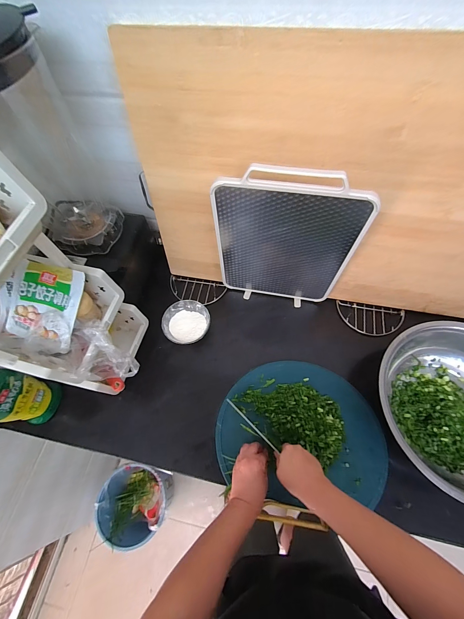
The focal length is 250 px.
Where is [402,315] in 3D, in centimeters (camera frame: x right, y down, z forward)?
(46.2, 1.6, 68.8)

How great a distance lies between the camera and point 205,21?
35.9cm

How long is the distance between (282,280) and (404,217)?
0.286 m

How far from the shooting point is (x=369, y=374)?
653 mm

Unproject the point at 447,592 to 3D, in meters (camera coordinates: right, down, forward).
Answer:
(0.219, 0.287, 0.258)

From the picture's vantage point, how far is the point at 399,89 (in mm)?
360

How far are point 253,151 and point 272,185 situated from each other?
0.096 m

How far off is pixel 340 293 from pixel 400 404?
0.968ft

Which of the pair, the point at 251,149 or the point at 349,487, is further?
the point at 349,487

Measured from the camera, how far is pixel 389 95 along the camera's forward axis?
36.7 centimetres

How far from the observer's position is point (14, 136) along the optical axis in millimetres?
510

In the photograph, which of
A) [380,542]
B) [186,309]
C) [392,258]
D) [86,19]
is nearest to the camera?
[380,542]

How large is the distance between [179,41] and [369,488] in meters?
0.840

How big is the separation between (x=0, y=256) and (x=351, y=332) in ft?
2.317

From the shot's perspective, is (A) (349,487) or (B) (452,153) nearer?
(B) (452,153)

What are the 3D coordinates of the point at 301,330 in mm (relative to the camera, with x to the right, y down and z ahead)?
(192, 58, 699)

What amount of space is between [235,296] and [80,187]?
47.9 cm

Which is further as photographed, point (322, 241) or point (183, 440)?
point (183, 440)

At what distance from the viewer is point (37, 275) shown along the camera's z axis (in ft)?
1.518

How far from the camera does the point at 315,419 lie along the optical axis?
552 mm

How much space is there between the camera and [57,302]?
465mm

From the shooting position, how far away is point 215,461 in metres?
0.549

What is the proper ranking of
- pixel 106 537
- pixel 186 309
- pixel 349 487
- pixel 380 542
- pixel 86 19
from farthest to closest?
1. pixel 106 537
2. pixel 186 309
3. pixel 349 487
4. pixel 86 19
5. pixel 380 542
